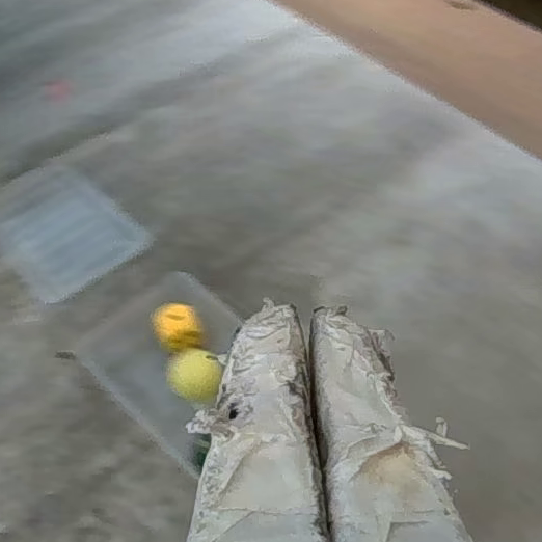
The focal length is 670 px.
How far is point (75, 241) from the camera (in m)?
1.06
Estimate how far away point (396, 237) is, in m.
1.01
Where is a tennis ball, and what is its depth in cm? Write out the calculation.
Location: (195, 368)
Opposite edges: (186, 399), (201, 350)
Apparent span = sqrt((201 - 186)^2 + (399 - 350)^2) = 51 px
Real span ≈ 6.3 cm
Distance = focal length * real span / apparent span = 670 * 6.3 / 51 = 82.8 cm
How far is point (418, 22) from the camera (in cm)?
137.5
